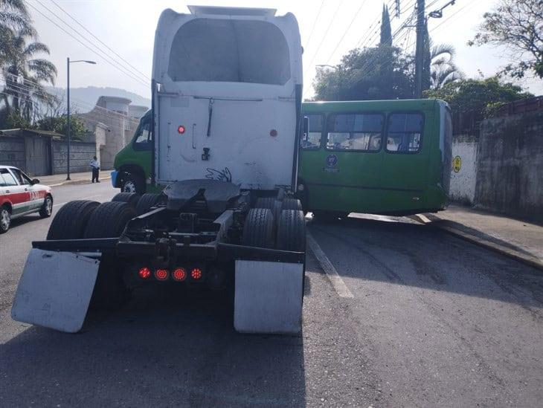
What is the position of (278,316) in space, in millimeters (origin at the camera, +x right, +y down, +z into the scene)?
(61, 969, 4285)

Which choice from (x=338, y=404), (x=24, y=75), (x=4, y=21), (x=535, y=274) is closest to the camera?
(x=338, y=404)

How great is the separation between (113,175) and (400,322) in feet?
37.9

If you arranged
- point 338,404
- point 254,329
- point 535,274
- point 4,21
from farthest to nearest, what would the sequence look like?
1. point 4,21
2. point 535,274
3. point 254,329
4. point 338,404

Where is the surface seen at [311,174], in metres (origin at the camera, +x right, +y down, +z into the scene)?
(1.02, -0.76, 12.68)

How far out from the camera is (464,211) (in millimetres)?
15906

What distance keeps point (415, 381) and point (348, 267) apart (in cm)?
401

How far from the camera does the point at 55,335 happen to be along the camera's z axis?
4656mm

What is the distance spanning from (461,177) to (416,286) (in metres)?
12.9

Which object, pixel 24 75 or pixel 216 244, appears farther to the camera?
pixel 24 75

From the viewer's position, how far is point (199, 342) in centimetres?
457

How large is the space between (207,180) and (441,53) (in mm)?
31276

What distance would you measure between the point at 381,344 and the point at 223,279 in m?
1.62

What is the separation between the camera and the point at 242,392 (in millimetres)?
3666

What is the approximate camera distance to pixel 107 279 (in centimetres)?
505

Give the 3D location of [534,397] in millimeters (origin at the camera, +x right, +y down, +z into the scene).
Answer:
(2005, 1480, 3785)

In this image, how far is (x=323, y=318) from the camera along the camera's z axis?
212 inches

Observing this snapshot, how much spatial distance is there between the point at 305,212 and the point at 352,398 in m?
9.49

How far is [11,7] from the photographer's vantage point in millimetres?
31891

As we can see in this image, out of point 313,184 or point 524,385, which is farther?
point 313,184

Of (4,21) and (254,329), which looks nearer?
(254,329)

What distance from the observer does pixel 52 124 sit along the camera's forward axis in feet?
142

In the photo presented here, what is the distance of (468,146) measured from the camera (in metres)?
18.0
